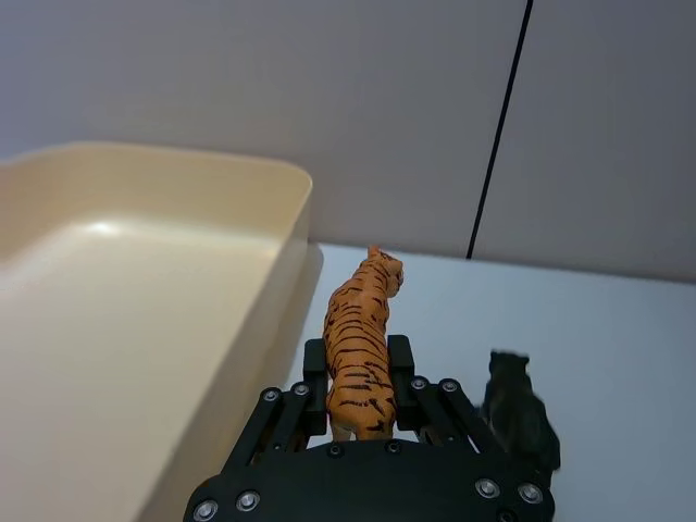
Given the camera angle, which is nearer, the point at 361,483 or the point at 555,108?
the point at 361,483

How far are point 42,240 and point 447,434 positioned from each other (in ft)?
1.246

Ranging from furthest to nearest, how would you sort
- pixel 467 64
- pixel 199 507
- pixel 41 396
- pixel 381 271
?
pixel 467 64 → pixel 41 396 → pixel 381 271 → pixel 199 507

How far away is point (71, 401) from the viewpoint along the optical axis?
26.5 cm

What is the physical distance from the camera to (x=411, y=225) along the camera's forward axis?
394 mm

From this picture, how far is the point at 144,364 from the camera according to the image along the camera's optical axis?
288mm

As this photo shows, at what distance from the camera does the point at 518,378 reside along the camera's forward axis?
0.767ft

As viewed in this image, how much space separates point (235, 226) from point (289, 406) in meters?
0.286

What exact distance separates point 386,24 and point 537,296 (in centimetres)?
24.7

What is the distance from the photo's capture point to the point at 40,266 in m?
0.354

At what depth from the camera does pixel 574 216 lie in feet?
1.190

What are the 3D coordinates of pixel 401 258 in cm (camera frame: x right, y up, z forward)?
(5.0, 0.3, 40.1)

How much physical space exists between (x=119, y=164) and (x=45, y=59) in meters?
0.100

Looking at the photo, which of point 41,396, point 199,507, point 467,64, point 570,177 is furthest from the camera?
point 570,177

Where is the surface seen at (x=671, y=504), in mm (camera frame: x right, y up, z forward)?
(178, -134, 235)

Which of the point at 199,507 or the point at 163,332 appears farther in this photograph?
the point at 163,332

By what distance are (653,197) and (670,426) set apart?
17.7cm

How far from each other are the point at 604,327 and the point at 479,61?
228 millimetres

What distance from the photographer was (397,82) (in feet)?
1.066

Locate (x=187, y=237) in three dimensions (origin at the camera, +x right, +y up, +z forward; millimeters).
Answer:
(-152, 23, 406)

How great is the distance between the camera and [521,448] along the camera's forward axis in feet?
0.637

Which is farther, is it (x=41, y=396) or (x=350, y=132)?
(x=350, y=132)

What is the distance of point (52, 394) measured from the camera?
269 millimetres
